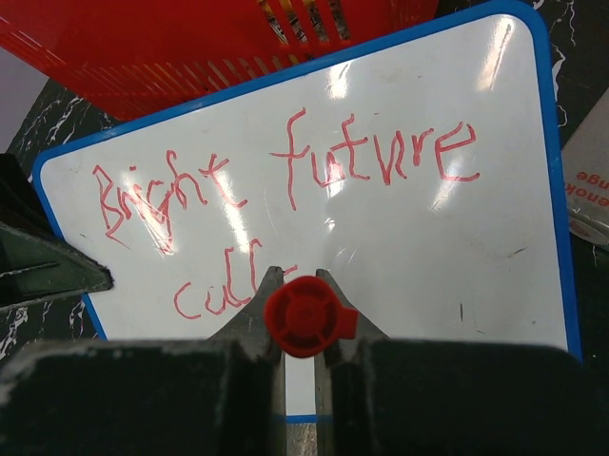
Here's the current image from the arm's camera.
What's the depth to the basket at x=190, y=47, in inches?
11in
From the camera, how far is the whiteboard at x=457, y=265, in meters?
0.19m
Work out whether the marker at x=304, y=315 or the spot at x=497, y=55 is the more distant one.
the spot at x=497, y=55
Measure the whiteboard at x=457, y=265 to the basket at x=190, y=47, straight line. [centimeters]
25cm
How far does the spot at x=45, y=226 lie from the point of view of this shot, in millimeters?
257mm
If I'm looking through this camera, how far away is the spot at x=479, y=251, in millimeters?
188mm
